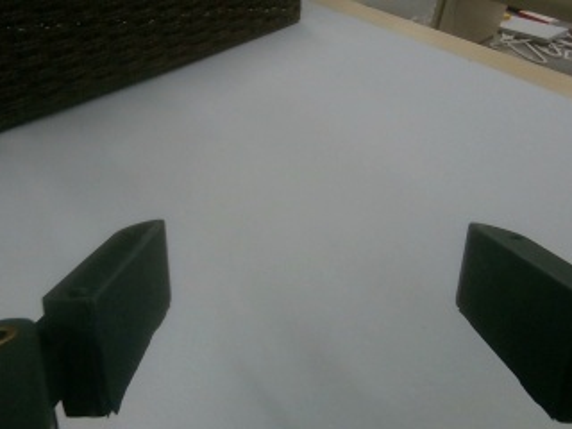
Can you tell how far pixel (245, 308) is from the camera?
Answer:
Maybe 0.212 m.
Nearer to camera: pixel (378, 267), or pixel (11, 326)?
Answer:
Should be pixel (11, 326).
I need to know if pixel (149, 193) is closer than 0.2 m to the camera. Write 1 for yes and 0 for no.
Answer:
0
